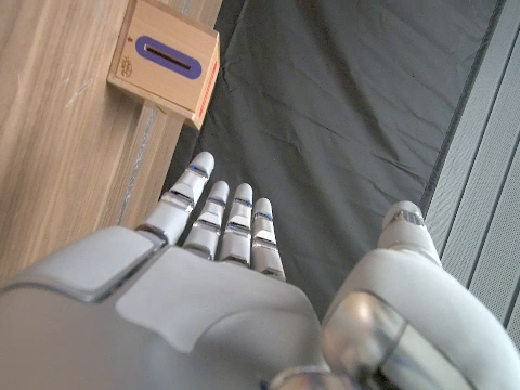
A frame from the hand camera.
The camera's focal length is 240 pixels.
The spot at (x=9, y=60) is 0 cm above the table.
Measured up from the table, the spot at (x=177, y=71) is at 6 cm.
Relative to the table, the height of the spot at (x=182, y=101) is 7 cm.
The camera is 14 cm above the table.
